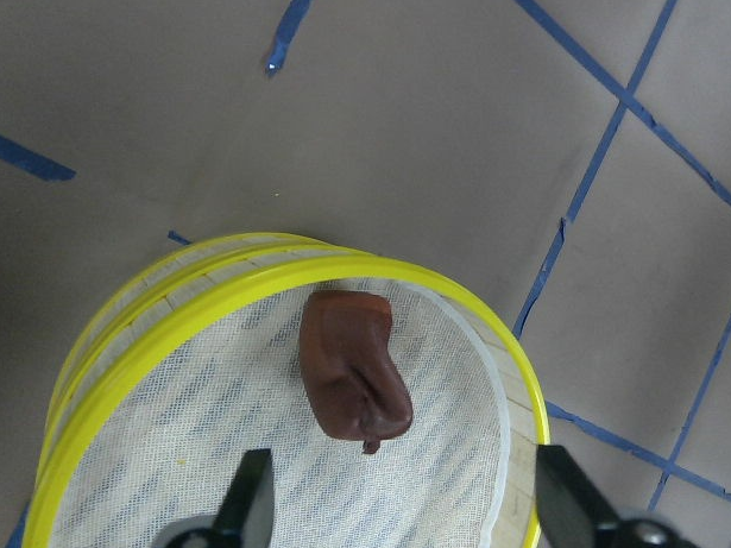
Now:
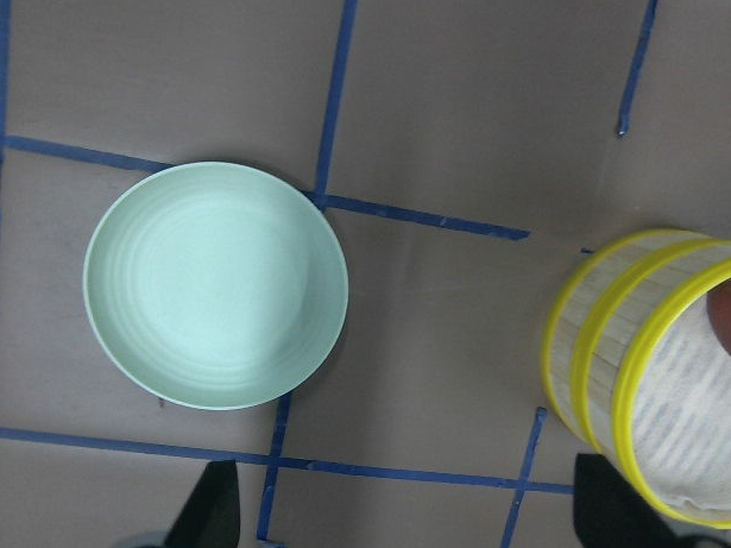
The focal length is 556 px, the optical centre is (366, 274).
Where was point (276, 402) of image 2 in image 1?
out of view
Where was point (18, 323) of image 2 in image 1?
out of view
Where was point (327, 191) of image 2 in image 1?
out of view
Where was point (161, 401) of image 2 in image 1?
out of view
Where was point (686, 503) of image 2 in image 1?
out of view
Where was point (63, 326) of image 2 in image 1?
out of view
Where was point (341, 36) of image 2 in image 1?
out of view
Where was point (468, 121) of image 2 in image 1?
out of view
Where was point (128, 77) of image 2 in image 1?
out of view
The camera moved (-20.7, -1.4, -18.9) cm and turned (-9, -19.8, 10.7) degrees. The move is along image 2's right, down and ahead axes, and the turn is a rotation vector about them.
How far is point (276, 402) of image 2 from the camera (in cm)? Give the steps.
In image 1: out of view, so can't triangulate
Depth by eye ≈ 48.6 cm
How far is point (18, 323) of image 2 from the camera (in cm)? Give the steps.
In image 1: out of view, so can't triangulate
Depth by eye ≈ 44.0 cm
